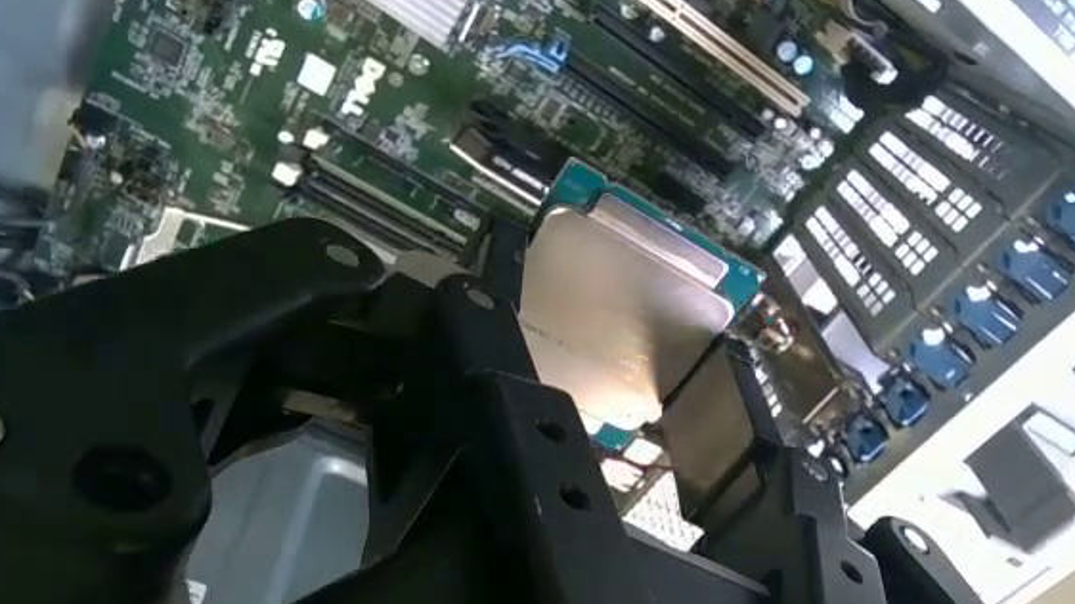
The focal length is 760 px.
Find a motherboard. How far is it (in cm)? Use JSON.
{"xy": [385, 58], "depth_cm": 30.8}
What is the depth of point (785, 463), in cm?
12.0
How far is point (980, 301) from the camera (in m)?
0.249
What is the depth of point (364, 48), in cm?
30.6
